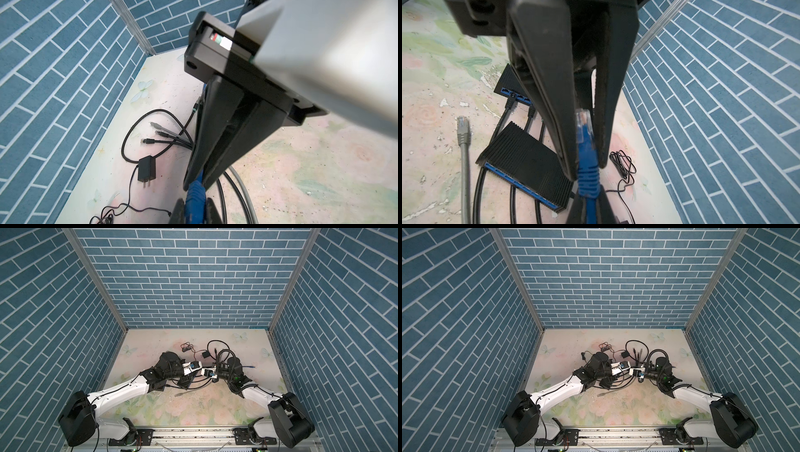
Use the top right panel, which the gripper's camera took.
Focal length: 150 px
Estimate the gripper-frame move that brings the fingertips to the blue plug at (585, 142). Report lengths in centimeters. left: 0.1 centimetres, then up: 3.5 centimetres, then forward: 0.3 centimetres
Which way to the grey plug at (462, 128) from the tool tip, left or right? left
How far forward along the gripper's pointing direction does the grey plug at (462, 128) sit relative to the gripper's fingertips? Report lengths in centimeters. 12.6 centimetres
